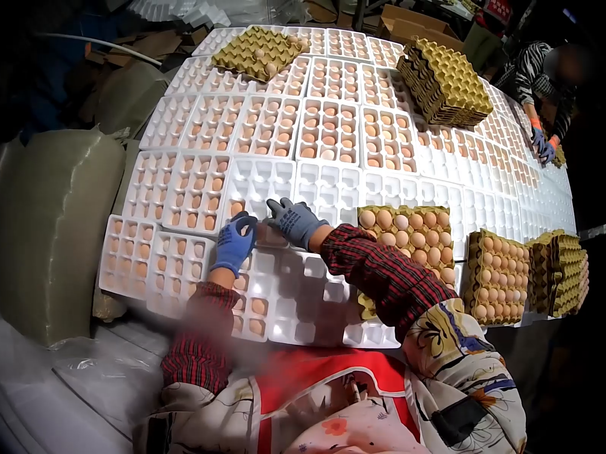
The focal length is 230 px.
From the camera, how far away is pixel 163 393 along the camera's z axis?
0.22m

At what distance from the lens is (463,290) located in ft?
1.88

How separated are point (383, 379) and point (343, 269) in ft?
0.69

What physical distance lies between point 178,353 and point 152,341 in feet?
2.25

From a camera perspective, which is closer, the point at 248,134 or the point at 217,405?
the point at 217,405

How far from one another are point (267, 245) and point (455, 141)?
0.75m

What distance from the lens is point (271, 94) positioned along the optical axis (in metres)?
0.68

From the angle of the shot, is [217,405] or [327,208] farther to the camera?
[327,208]

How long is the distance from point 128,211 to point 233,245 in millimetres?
471

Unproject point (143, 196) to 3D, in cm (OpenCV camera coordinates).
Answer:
(-51.5, -10.1, 61.8)

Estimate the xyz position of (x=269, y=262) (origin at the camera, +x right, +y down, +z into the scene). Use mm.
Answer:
(-99, 105, 681)

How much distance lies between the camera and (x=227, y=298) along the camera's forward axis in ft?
1.33

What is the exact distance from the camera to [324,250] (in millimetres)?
428

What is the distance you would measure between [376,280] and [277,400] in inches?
9.18

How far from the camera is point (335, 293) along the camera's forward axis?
2.086 feet

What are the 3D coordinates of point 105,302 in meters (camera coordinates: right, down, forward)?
(-0.648, 0.253, 0.528)

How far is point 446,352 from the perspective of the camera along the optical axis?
0.21 metres

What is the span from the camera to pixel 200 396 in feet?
0.75

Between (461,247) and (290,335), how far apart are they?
0.57 m

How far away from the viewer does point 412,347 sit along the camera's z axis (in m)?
0.26
